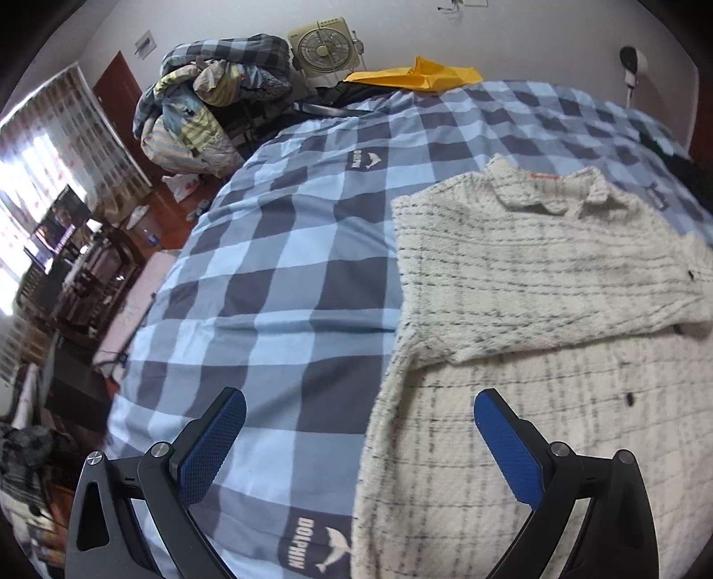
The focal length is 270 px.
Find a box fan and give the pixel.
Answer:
(325, 47)

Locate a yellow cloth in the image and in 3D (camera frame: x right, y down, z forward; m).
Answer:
(418, 74), at (0.162, -0.652, 0.548)

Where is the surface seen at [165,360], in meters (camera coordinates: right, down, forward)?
(-0.287, 0.079, 0.326)

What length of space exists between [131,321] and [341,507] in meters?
1.53

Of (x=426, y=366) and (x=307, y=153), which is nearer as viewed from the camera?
(x=426, y=366)

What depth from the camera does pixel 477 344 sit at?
0.22 m

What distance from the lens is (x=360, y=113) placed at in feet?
2.02

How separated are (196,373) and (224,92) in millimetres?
1308

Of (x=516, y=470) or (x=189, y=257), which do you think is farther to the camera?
(x=189, y=257)

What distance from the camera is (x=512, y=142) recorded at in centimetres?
40.2

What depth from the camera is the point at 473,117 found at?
0.47 meters

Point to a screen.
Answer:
[54, 232]

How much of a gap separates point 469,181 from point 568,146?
12.62 inches

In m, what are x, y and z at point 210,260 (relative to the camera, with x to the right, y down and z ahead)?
(-0.261, -0.082, 0.422)

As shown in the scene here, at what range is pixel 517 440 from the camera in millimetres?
71

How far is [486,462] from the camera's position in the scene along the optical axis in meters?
0.18

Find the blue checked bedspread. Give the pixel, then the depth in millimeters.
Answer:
(276, 267), 363 millimeters

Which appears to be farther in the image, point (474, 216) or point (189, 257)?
point (189, 257)

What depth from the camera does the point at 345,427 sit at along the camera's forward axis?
230 mm

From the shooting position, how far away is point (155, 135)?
90.6cm

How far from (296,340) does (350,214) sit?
203mm
